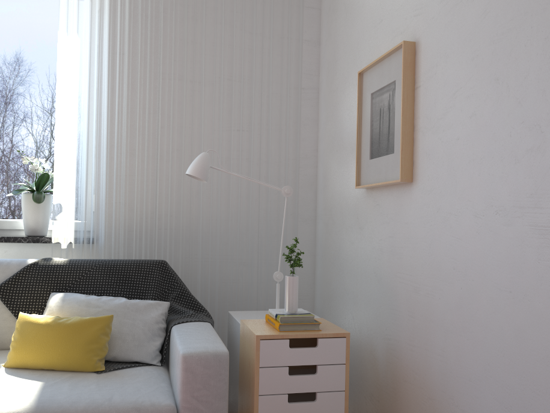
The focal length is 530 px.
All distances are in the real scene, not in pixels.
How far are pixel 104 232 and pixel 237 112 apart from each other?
0.94 metres

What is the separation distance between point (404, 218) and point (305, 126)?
118 centimetres

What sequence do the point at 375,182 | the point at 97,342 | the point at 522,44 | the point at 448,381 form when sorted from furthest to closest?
the point at 375,182, the point at 97,342, the point at 448,381, the point at 522,44

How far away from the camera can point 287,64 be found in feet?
9.68

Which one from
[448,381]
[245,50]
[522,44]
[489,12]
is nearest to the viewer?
[522,44]

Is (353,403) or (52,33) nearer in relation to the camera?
(353,403)

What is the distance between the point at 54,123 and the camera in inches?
117

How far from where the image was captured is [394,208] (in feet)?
6.97

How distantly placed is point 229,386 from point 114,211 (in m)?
1.05

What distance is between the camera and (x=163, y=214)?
2.79 meters

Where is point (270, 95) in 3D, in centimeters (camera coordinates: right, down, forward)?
(-2, -61, 294)

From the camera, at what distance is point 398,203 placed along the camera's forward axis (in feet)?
6.87

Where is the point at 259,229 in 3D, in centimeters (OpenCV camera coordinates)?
(-8, 12, 292)

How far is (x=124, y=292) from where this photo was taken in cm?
242

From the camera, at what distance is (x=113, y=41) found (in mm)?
2734

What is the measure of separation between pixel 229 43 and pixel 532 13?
177 centimetres

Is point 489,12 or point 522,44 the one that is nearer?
point 522,44

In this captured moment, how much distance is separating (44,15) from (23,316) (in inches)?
69.8

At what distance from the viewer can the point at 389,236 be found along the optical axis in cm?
216

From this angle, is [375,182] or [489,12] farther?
[375,182]

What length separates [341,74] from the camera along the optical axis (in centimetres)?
275

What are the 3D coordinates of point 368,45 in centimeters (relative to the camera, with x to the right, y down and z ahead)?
(42, -73, 243)

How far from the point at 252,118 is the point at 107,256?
3.45 feet
